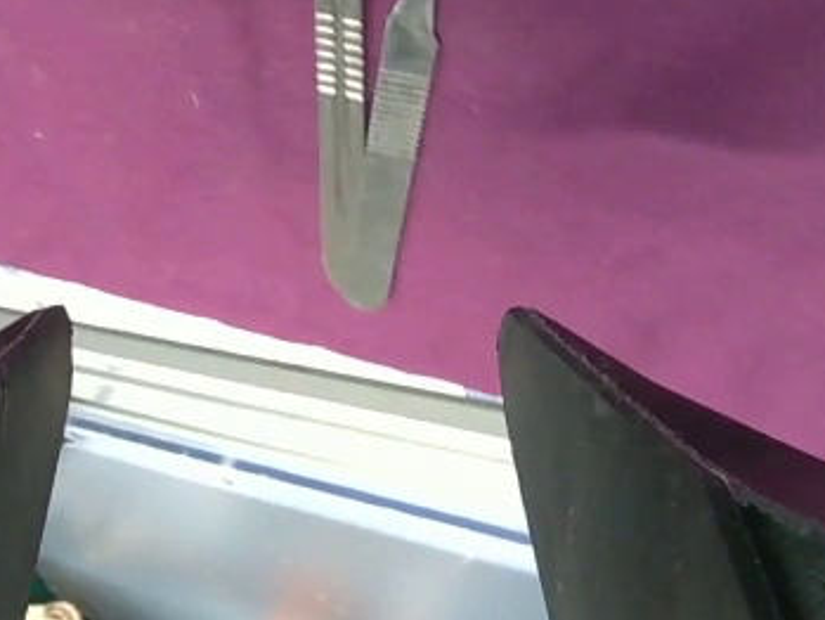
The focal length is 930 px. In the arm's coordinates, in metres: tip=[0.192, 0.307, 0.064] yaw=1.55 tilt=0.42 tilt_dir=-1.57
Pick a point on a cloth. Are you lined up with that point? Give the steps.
Cloth: pixel (729, 131)
Going straight down, the gripper lands at: (395, 118)
Offset right in the picture ~ 0.056 m
Offset up in the picture ~ 0.018 m
Picture right, in the arm's axes = (cos(yaw), sin(yaw)) = (cos(1.55), sin(1.55)) = (0.021, 1.000)
Picture up, in the arm's axes = (-sin(yaw), cos(yaw)) = (-1.000, 0.021)
Move = offset right * picture right + offset up * picture up = 0.056 * (0.021, 1.000) + 0.018 * (-1.000, 0.021) = (-0.017, 0.056) m
New position = tip + move = (0.192, 0.307) + (-0.017, 0.056) = (0.175, 0.363) m
Length of the move = sqrt((-0.017)**2 + 0.056**2) = 0.059 m
Lined up (within 0.02 m)? 0.059 >= 0.02, so no
